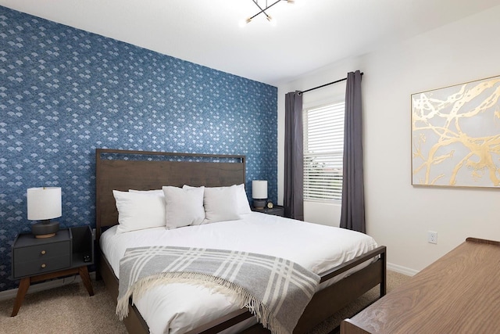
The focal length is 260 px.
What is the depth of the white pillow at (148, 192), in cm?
282.0
